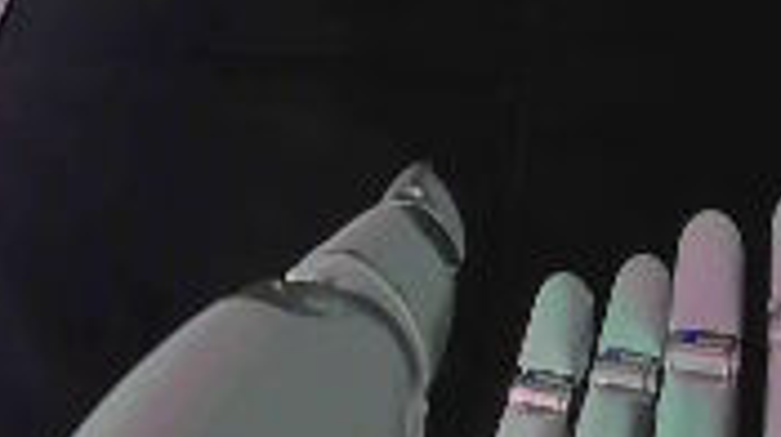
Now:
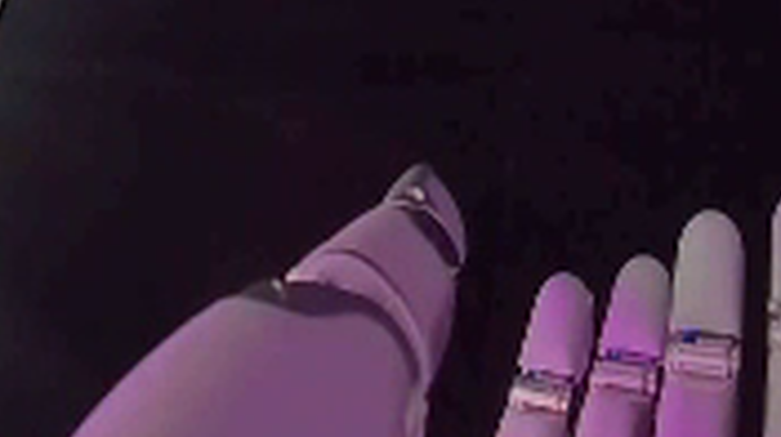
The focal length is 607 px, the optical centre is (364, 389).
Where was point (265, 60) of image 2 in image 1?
[271, 68]
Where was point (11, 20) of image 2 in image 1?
[16, 23]
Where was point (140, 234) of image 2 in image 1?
[145, 239]
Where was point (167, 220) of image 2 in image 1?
[172, 227]
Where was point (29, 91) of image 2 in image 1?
[34, 95]
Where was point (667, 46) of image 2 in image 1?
[670, 60]
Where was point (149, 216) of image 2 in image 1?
[154, 222]
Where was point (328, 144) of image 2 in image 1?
[333, 153]
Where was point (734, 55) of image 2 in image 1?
[736, 69]
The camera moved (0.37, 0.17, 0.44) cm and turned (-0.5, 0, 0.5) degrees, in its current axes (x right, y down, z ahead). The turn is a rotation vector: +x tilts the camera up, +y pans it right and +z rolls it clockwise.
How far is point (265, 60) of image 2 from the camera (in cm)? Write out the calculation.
In image 1: (271, 68)
Lens distortion: too large to triangulate
Depth by eye: about 79.0 cm
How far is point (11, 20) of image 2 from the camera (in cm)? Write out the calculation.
In image 1: (16, 23)
Lens distortion: too large to triangulate
Depth by eye: about 112.9 cm
